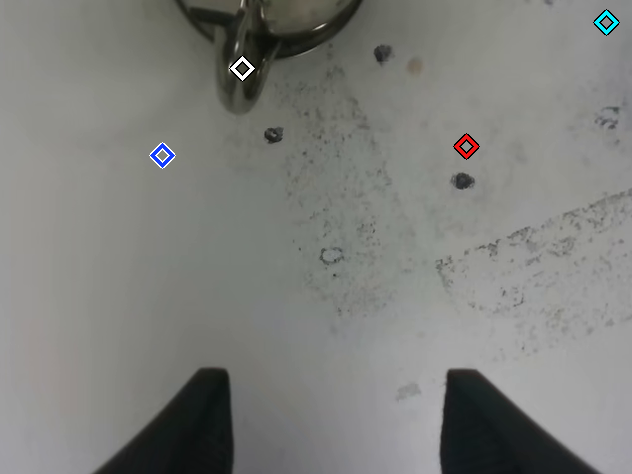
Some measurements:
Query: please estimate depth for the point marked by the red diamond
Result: approx. 28.0 cm
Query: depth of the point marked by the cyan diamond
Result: approx. 26.9 cm
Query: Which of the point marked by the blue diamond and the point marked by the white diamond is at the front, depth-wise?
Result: the point marked by the white diamond
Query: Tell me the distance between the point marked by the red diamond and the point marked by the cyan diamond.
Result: approx. 7.8 cm
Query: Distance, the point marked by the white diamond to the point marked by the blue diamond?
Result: approx. 8.7 cm
